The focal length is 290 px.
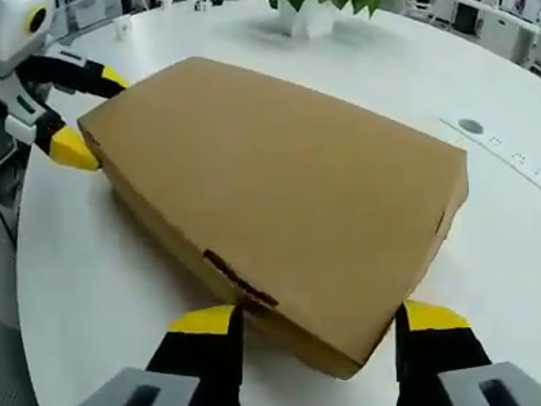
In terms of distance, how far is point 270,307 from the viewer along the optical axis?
105mm

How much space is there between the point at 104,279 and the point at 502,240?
0.366 metres

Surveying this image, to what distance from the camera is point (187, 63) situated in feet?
0.901

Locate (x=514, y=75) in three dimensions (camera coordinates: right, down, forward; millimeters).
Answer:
(612, -321, 481)

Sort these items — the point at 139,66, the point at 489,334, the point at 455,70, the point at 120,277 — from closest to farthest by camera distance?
the point at 489,334 → the point at 120,277 → the point at 455,70 → the point at 139,66

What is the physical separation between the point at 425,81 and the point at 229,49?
1.355 ft

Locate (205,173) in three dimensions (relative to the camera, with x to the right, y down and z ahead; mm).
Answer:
(-37, -16, 157)

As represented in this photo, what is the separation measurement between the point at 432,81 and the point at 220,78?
0.402 m

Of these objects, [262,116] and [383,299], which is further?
[262,116]

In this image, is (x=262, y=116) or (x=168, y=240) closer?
(x=168, y=240)

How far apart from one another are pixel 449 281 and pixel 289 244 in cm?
15.6

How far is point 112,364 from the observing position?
16.9 centimetres

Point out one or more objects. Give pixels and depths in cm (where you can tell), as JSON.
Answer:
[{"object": "box", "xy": [274, 185], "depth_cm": 14.6}, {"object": "round cable port", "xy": [469, 127]}]

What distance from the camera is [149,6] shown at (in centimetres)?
391.9

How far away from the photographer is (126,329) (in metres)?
0.189

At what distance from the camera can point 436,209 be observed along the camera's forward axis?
126 millimetres

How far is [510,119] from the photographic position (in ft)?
1.123

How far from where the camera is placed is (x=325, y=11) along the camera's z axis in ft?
1.788
